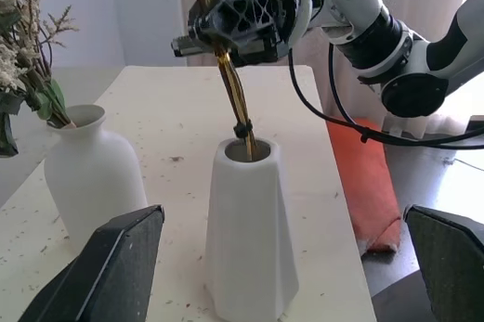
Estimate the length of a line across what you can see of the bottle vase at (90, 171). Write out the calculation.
Actual span ≈ 7.2 cm
Edges: (49, 189), (135, 153)
Span in the image = √((135 − 49)² + (189 − 153)²) = 93 px
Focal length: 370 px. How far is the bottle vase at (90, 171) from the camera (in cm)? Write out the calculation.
Depth = focal length × actual span ÷ span in the image = 370 × 7.2 ÷ 93 = 28.6 cm
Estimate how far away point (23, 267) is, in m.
0.336
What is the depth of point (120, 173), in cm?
29.5
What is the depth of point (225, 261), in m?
0.253
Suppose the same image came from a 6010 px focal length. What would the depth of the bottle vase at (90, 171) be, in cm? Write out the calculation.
Depth = focal length × actual span ÷ span in the image = 6010 × 7.2 ÷ 93 = 465.3 cm
